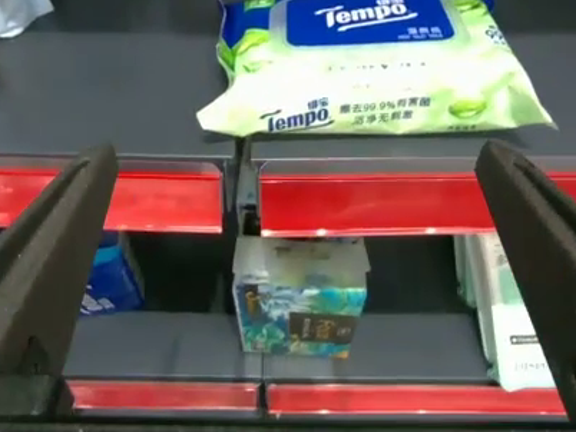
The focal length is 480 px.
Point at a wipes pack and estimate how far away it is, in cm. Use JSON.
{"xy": [376, 60], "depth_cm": 27.0}
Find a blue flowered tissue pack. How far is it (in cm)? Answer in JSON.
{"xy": [298, 276], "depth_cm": 47.3}
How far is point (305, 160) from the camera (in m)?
0.29
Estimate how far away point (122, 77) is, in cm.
34.1
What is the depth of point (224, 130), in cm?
28.4
